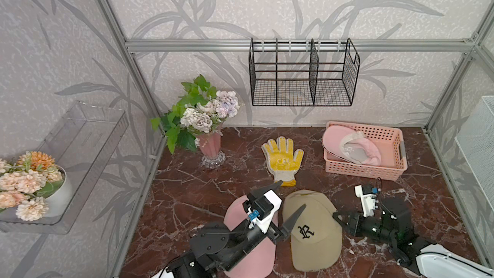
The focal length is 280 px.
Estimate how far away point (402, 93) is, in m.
1.152
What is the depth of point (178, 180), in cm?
106.1
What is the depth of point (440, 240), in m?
0.916
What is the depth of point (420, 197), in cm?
101.5
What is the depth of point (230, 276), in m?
0.820
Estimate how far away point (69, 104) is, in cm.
74.6
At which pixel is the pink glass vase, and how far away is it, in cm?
(210, 143), 98.9 cm
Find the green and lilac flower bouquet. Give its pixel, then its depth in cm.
(198, 116), 84.3 cm
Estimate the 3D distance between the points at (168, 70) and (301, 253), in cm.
81.3
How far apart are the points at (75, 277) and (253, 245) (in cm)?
57.3
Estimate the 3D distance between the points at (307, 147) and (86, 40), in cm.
81.4
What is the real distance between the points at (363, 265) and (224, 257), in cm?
52.6
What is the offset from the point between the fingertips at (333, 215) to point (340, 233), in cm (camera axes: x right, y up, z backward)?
1.7, -4.8, 2.4
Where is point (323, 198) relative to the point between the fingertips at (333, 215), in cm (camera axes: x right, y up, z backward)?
-2.6, 4.6, -2.5
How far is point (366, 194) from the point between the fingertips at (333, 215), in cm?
12.5
